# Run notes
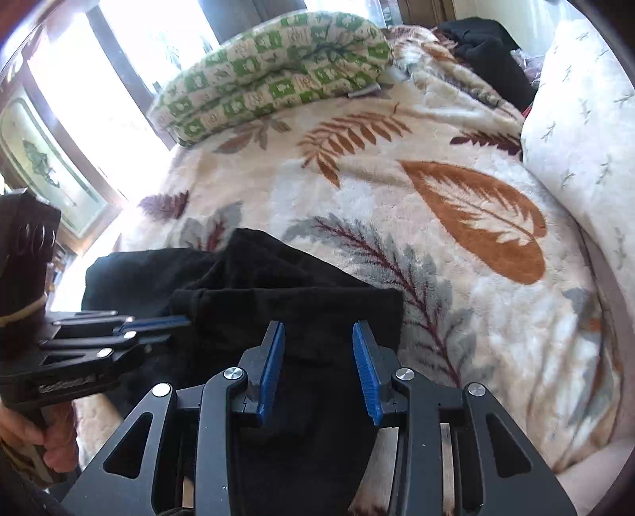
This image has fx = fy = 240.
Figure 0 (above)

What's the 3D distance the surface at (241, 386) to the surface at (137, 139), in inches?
71.4 inches
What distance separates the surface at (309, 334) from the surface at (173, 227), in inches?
9.9 inches
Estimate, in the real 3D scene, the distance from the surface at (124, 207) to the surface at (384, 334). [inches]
88.2 inches
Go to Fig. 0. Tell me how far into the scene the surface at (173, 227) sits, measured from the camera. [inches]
11.0 inches
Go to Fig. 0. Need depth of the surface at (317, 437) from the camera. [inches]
4.3 inches
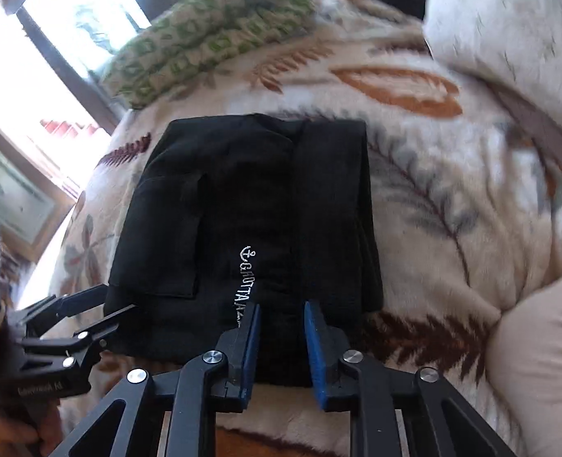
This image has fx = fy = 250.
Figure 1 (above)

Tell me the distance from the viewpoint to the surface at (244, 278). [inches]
5.3 inches
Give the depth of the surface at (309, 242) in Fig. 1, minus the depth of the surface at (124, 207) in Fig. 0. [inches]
-55.7 inches
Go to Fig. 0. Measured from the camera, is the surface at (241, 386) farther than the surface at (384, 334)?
nope
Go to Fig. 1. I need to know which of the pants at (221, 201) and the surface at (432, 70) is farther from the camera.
the surface at (432, 70)
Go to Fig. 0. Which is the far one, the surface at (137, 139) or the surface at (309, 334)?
the surface at (137, 139)
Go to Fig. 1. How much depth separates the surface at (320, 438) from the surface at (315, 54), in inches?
8.7 inches
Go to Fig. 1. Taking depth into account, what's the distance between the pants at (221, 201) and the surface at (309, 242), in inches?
2.4 inches
